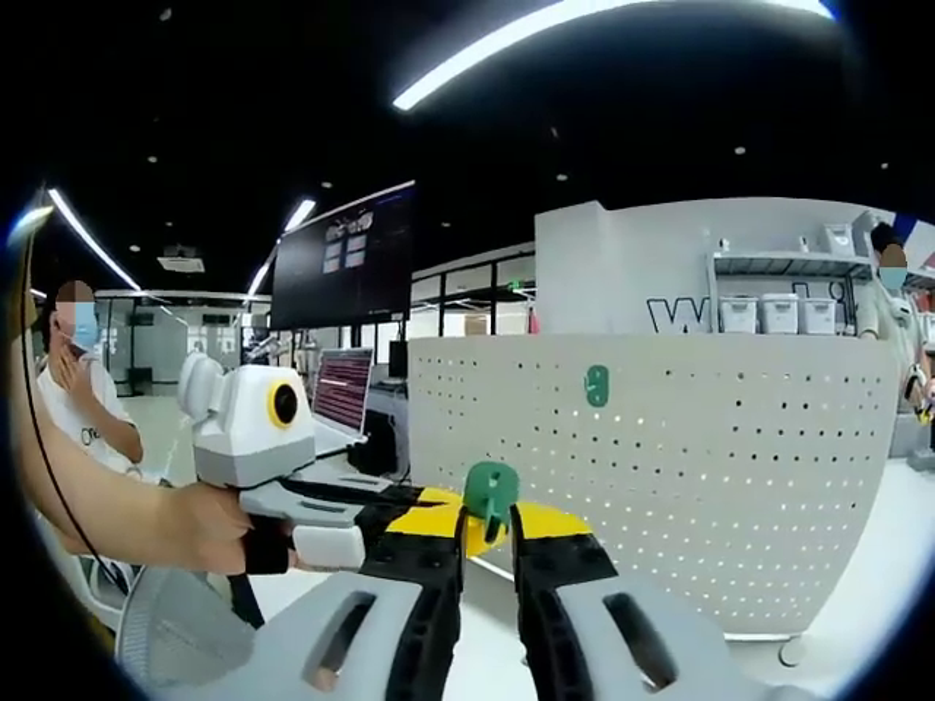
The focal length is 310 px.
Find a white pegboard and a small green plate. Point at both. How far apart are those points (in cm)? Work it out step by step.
White pegboard: pixel (701, 453), depth: about 24.0 cm
Small green plate: pixel (595, 386), depth: about 32.0 cm
Gap across the image: about 11.4 cm
Depth gap = 32.0 - 24.0 = 8.0 cm
Straight-line distance = sqrt(gap across the image^2 + depth gap^2) = sqrt(11.4^2 + 8.0^2) = 13.9 cm
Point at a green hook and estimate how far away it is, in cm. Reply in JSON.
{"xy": [491, 494], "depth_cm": 12.1}
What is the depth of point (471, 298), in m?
4.584
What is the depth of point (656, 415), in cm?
27.4
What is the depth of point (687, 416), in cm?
25.3
